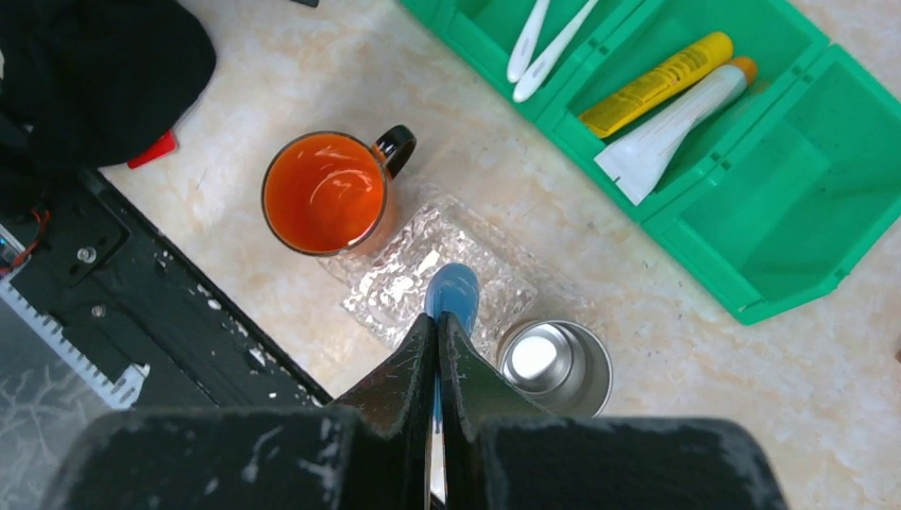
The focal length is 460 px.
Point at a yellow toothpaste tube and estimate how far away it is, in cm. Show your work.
Pixel: (704, 55)
Edges: (590, 128), (730, 40)
Size in pixels = sqrt((730 - 590)^2 + (128 - 40)^2) = 165 px
Actual size: about 14.3 cm
Depth = focal length * actual size / size in pixels = 460 * 14.3 / 165 = 39.9 cm
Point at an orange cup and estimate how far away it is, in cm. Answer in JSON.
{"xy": [329, 201], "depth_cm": 39.9}
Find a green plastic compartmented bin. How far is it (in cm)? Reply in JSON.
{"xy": [770, 206], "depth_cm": 40.4}
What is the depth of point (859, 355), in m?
0.398
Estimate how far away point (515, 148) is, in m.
0.410
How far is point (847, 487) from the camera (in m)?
0.392
